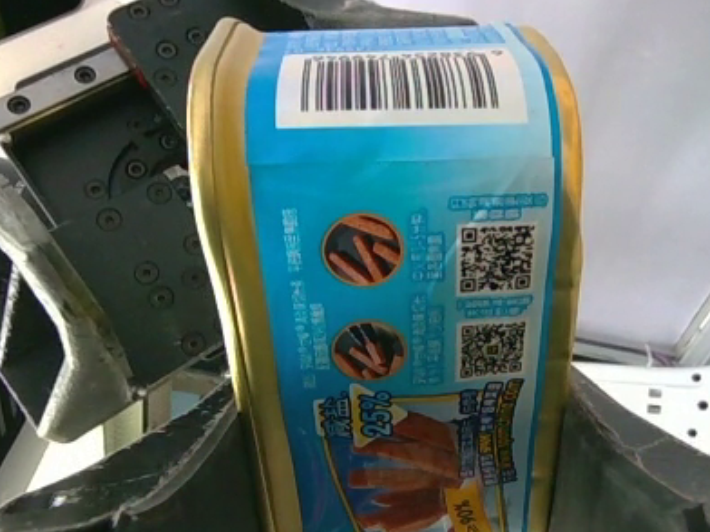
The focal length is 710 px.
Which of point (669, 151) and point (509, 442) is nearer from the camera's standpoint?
point (509, 442)

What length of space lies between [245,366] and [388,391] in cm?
2.1

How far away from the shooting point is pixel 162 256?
191mm

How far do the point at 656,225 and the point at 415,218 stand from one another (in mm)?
675

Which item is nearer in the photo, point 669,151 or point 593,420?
point 593,420

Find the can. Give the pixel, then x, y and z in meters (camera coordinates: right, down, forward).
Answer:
(390, 290), at (0.005, 0.003, 0.099)

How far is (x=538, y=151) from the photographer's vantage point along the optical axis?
9.2cm

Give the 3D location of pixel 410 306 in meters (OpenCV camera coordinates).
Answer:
(0.008, 0.006, 0.100)

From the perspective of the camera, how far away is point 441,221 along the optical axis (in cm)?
9.4

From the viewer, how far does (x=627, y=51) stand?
0.589 meters

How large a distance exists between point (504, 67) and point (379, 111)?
0.064 ft

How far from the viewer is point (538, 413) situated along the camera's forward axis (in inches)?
4.29

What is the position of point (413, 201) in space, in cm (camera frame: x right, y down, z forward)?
(0.8, -0.8, 9.3)

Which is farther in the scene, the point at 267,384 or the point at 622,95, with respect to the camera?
the point at 622,95

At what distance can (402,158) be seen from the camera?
92 millimetres

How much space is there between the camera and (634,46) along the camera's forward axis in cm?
58.5

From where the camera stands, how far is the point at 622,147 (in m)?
0.646
